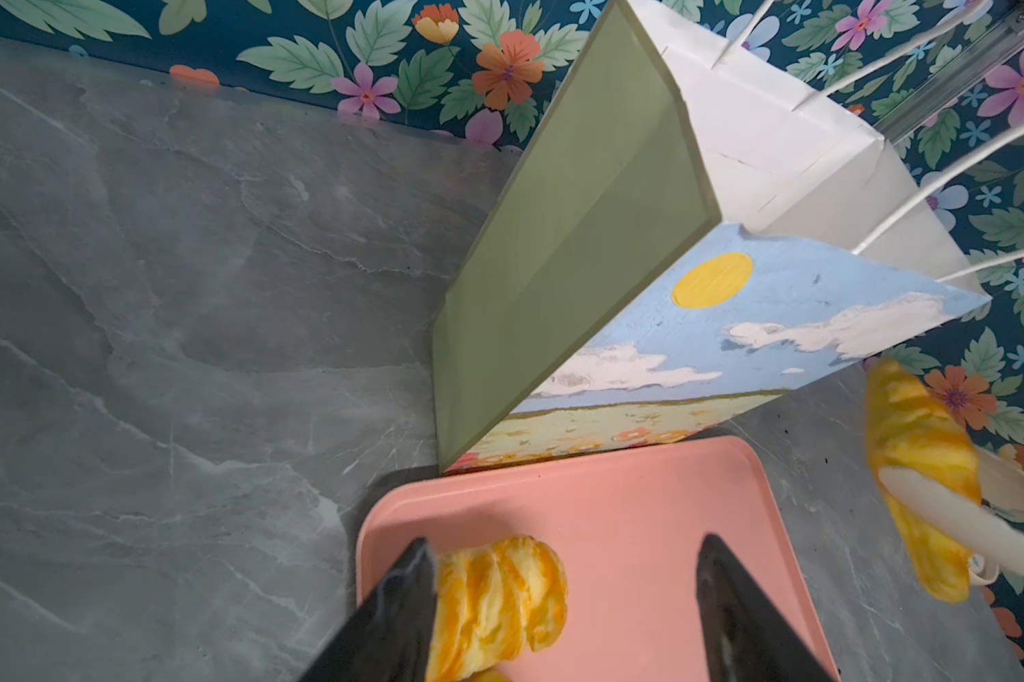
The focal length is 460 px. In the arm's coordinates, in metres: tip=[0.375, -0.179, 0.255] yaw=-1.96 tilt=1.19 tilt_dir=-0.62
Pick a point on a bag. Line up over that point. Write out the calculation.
Bag: pixel (703, 256)
Going straight down, the gripper lands at: (356, 641)
Error right in the image ≈ 0.038 m
Error up in the image ≈ 0.081 m
Image right, in the arm's axes = (cos(yaw), sin(yaw)) = (cos(-1.96), sin(-1.96)) = (-0.379, -0.925)
Image up, in the arm's axes = (-sin(yaw), cos(yaw)) = (0.925, -0.379)
Move = error right × image right + error up × image up = 0.038 × (-0.379, -0.925) + 0.081 × (0.925, -0.379) = (0.061, -0.066) m
Goal = tip + move = (0.375, -0.179) + (0.061, -0.066) = (0.436, -0.245) m
Length of the move = √(0.061² + (-0.066)²) = 0.090 m
Lined up to begin with (within 0.02 m)? 0.090 ≥ 0.02, so no
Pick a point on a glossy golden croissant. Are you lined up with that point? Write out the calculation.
Glossy golden croissant: pixel (918, 439)
Going straight down, the gripper lands at: (356, 641)
Error right in the image ≈ 0.300 m
Error up in the image ≈ 0.098 m
Image right, in the arm's axes = (cos(yaw), sin(yaw)) = (cos(-1.96), sin(-1.96)) = (-0.379, -0.925)
Image up, in the arm's axes = (-sin(yaw), cos(yaw)) = (0.925, -0.379)
Move = error right × image right + error up × image up = 0.300 × (-0.379, -0.925) + 0.098 × (0.925, -0.379) = (-0.023, -0.315) m
Goal = tip + move = (0.375, -0.179) + (-0.023, -0.315) = (0.352, -0.494) m
Length of the move = √((-0.023)² + (-0.315)²) = 0.316 m
Lined up (within 0.02 m)? 0.316 ≥ 0.02, so no
